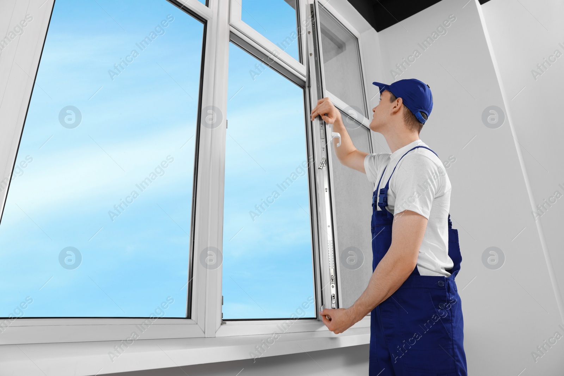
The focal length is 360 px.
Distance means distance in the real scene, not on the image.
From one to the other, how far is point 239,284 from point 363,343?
2.12 ft

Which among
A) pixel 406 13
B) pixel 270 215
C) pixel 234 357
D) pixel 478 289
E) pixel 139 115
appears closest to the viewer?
pixel 234 357

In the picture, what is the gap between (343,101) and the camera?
2713 mm

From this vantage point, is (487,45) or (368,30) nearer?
(487,45)

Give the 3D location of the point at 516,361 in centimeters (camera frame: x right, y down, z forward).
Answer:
(133, 98, 206)

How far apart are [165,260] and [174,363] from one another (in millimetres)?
459

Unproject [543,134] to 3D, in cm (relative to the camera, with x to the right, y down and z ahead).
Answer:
(173, -35, 240)

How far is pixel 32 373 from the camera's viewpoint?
0.73m

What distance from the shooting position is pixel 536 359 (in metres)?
2.01

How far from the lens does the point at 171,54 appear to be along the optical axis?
5.15ft

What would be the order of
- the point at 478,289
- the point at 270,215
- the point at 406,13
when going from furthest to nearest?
the point at 406,13
the point at 478,289
the point at 270,215

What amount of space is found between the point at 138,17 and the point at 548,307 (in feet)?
8.39

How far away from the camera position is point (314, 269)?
1.86 meters

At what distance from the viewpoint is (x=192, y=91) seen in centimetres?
159

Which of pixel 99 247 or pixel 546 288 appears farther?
pixel 546 288

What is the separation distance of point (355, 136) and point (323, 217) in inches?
46.7

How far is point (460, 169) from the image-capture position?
249cm

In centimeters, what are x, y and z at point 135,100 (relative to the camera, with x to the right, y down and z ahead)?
(-56, -33, 139)

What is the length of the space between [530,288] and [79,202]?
2.36m

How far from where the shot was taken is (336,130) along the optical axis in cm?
177

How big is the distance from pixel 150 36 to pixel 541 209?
2.43m

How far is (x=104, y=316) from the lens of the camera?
1.10m

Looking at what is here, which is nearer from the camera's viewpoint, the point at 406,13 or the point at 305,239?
the point at 305,239
